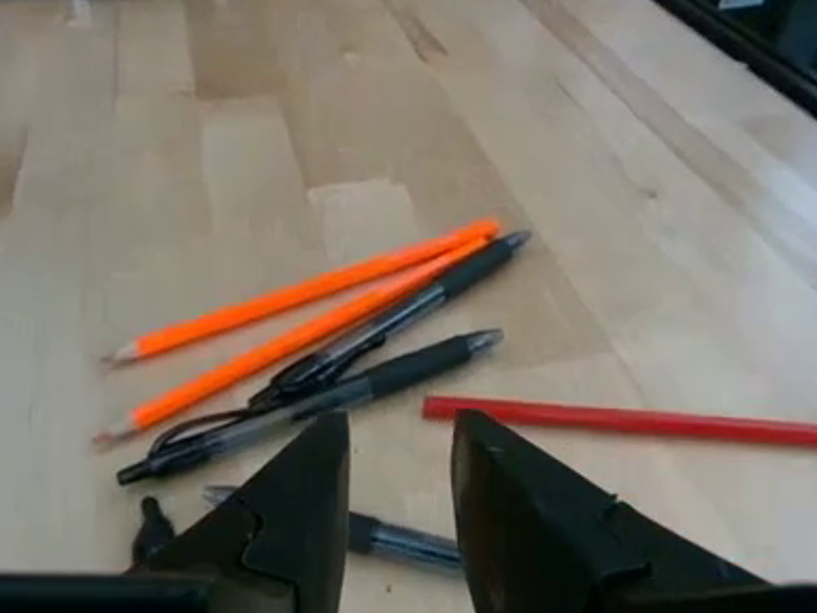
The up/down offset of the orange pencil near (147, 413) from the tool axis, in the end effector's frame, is 2.1 inches down.
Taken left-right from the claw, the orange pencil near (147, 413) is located 3.0 inches to the left.
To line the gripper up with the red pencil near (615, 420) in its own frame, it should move 3.2 inches to the right and 2.1 inches down.
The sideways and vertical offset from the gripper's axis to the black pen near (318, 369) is 0.7 inches to the left and 1.7 inches down.
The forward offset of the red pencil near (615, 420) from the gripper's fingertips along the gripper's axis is 4.2 inches.
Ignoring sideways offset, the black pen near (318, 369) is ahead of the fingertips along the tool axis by 5.0 inches.
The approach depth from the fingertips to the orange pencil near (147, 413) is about 4.5 inches.
